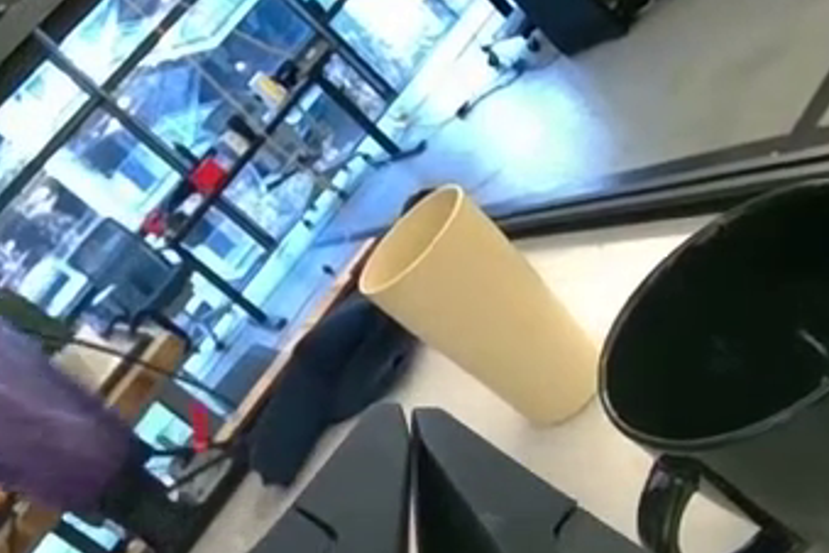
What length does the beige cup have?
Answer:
about 14.5 centimeters
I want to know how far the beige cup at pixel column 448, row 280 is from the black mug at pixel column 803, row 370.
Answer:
about 16.7 centimeters
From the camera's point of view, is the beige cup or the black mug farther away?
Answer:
the beige cup
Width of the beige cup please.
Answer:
about 6.6 centimeters
